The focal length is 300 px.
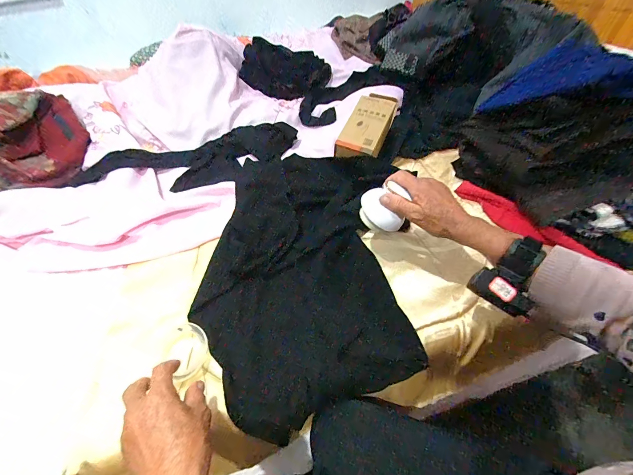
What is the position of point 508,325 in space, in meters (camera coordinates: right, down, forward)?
(0.270, 0.123, 0.425)

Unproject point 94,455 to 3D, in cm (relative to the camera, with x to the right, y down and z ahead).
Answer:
(-26.9, 26.4, 36.7)

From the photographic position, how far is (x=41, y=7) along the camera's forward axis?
1247mm

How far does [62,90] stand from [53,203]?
0.411 meters

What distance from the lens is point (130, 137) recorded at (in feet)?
2.431

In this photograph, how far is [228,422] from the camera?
387 millimetres

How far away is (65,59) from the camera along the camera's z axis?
4.632 feet

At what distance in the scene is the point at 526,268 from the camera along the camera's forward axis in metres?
0.370

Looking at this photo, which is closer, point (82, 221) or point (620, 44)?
point (82, 221)

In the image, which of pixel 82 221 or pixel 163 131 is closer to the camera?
pixel 82 221

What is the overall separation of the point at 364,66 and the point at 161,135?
0.678 m

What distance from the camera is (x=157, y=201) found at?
620 mm

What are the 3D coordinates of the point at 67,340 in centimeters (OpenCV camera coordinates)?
(-39.4, 16.3, 47.9)

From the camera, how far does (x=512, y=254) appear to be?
0.379 metres

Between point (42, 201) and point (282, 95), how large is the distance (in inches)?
26.67

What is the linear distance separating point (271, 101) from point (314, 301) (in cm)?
61.8

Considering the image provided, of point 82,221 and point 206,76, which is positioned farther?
point 206,76

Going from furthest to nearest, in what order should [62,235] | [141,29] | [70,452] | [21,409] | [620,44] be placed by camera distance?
[141,29] > [620,44] > [62,235] > [21,409] > [70,452]

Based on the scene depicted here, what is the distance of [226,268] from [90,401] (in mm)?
255

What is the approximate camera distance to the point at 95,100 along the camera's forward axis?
786mm

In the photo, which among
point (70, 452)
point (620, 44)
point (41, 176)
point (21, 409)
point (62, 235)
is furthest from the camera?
point (620, 44)

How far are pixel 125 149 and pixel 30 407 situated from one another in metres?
0.537

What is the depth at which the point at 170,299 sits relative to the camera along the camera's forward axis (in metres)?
0.512
